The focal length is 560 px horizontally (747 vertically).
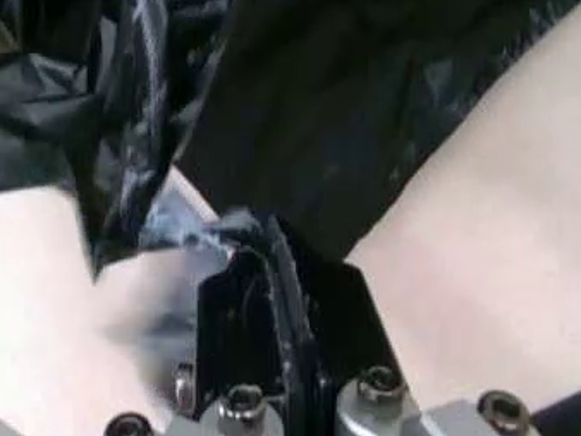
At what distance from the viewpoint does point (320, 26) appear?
0.961ft

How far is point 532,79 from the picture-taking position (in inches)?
14.03

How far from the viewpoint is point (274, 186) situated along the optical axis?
13.33 inches

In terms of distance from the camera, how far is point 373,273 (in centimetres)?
44.6

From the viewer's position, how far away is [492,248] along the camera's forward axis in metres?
0.428

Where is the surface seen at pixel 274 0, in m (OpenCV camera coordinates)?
(-0.009, -0.081, 0.280)

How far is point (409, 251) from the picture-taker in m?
0.432

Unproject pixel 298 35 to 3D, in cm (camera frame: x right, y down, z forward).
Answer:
(0.3, -7.1, 29.4)

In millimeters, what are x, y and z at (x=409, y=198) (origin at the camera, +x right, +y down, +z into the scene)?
(82, -10, 405)

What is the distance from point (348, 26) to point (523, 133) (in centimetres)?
14.6

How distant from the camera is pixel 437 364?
49.9 cm

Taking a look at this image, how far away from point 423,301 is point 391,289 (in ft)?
0.092

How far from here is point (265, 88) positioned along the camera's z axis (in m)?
0.309

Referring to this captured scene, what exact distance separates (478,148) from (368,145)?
91 mm

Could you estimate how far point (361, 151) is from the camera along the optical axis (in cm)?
33.5

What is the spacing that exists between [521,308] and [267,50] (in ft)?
0.912
